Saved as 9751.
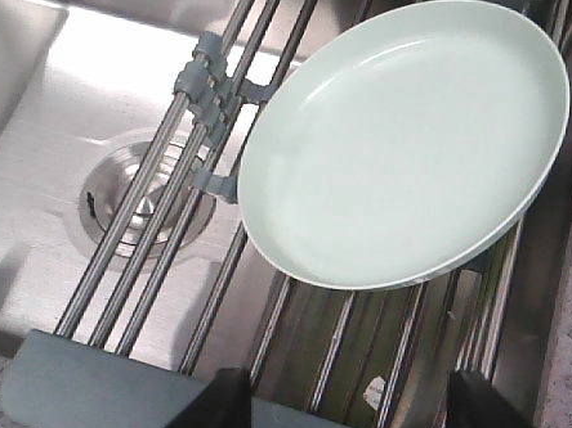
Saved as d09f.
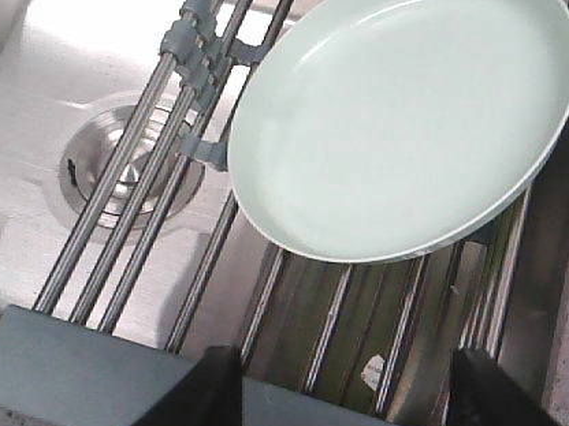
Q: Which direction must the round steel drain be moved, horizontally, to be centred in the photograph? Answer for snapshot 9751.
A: right
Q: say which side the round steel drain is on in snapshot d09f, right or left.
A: left
